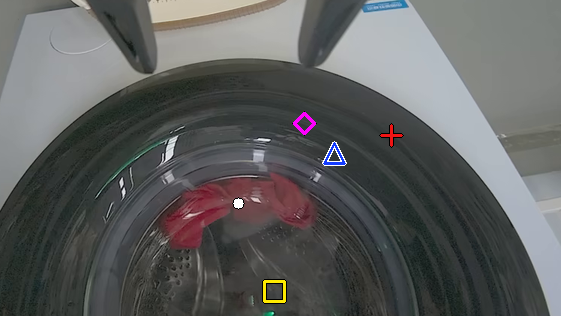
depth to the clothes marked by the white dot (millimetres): 441
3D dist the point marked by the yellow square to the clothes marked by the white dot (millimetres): 105
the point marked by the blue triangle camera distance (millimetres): 386
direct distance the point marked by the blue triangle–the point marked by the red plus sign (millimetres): 57
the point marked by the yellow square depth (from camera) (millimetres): 394
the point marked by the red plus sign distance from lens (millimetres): 359
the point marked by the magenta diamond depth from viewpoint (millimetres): 380
